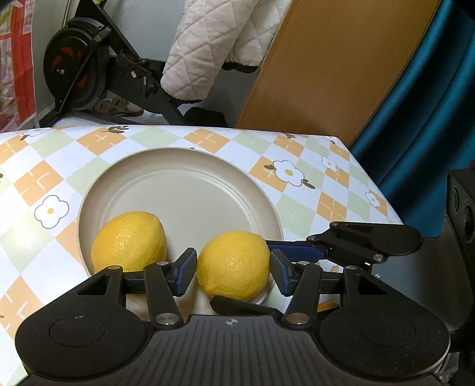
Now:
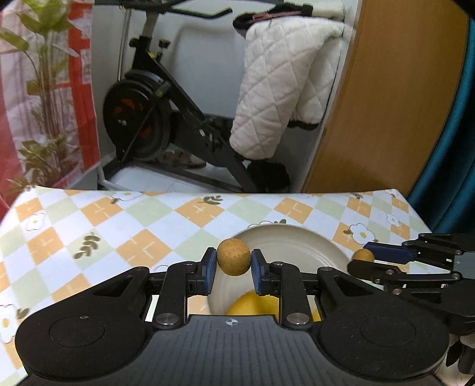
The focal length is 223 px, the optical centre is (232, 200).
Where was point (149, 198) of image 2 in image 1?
[55, 131]
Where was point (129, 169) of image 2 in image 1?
[66, 120]
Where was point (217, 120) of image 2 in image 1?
[153, 64]
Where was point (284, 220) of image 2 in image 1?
[192, 149]
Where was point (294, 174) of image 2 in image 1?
[232, 121]
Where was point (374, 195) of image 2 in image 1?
[310, 138]
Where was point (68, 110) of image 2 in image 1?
[6, 62]
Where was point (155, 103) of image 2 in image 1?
[93, 49]
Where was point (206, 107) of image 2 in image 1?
[146, 53]
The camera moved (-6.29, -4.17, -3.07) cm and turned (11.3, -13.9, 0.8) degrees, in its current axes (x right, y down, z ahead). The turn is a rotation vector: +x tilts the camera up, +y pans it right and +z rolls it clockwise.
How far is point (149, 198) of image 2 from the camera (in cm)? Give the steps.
Same point in image 1: (55, 131)
Lens distortion: too large to triangulate
Estimated depth: about 34.4 cm
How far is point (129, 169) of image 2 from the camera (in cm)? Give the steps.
Same point in image 1: (66, 120)
Lens distortion: too large to triangulate
Estimated depth: about 118.8 cm
